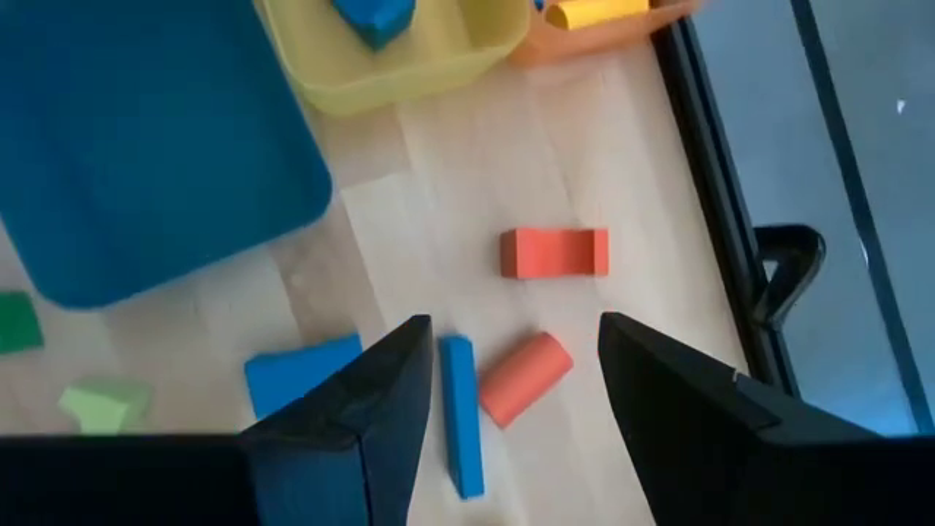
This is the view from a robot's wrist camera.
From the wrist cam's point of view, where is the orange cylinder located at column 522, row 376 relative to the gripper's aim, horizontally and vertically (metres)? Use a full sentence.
To aim the arm at the orange cylinder located at column 522, row 376, jog it 0.022m to the right and 0.107m down.
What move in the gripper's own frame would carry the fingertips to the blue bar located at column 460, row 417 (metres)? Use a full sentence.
Getting the fingertips onto the blue bar located at column 460, row 417 requires moving 0.015m to the left, 0.121m down and 0.128m forward.
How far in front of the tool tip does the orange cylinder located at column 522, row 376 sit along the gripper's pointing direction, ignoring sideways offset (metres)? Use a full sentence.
In the gripper's forward direction, the gap from the tips to the orange cylinder located at column 522, row 376 measures 0.147m.
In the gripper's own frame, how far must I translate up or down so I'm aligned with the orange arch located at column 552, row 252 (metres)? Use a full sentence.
The up/down offset of the orange arch located at column 552, row 252 from the tool axis, in the gripper's frame, is 0.043m down.
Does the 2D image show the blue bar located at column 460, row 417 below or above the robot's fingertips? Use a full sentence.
In the 2D image, the blue bar located at column 460, row 417 is below the robot's fingertips.
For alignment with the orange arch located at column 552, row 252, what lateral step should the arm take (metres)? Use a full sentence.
For the fingers to line up with the orange arch located at column 552, row 252, the hand should shift 0.043m to the right.
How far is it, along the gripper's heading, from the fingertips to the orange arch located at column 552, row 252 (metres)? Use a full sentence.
Measured along the approach axis, the fingertips are short of the orange arch located at column 552, row 252 by 0.189m.
